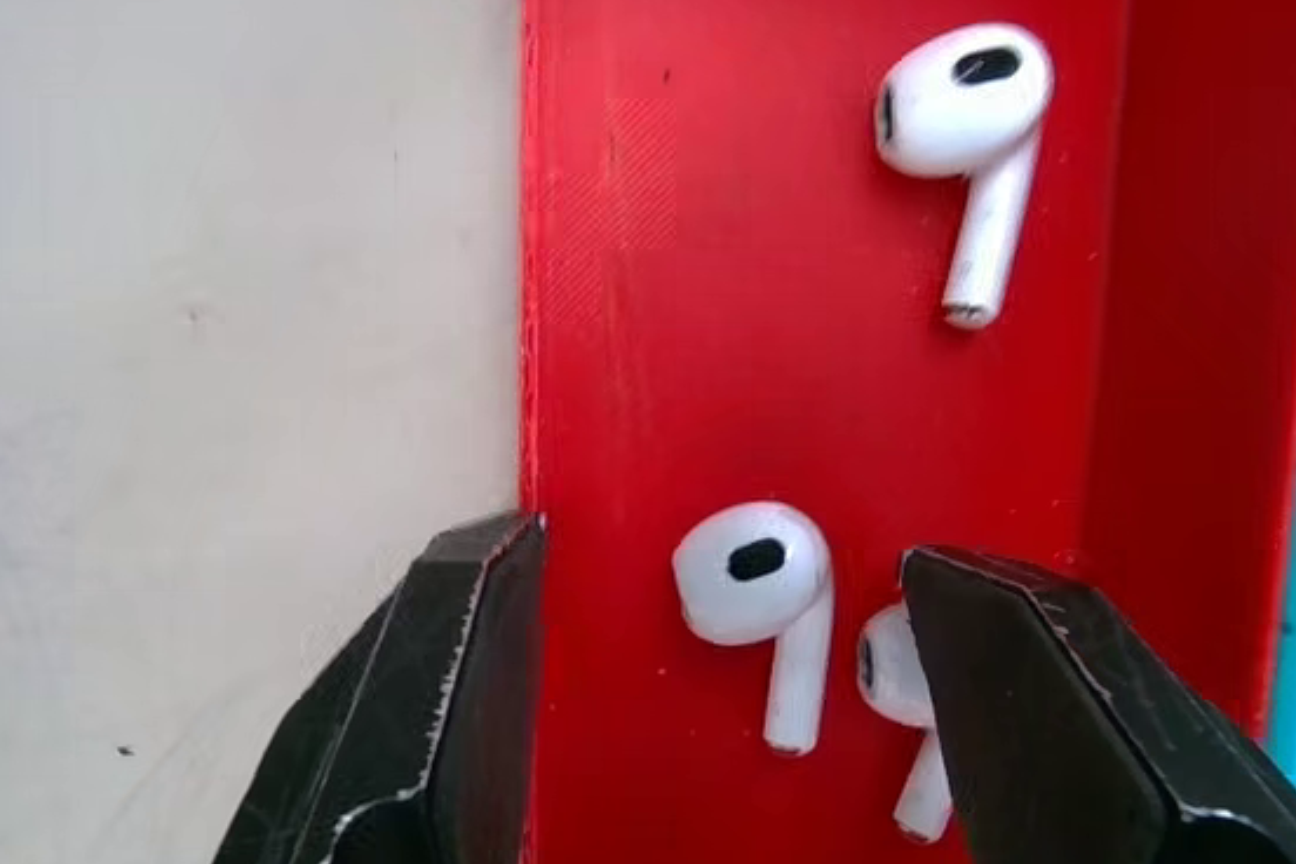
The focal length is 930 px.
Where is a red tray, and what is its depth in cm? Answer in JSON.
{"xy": [740, 341], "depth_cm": 11.2}
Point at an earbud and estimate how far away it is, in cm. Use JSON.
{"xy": [961, 106], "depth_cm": 10.0}
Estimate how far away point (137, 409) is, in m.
0.104
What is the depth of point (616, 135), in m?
0.109
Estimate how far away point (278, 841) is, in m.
0.058
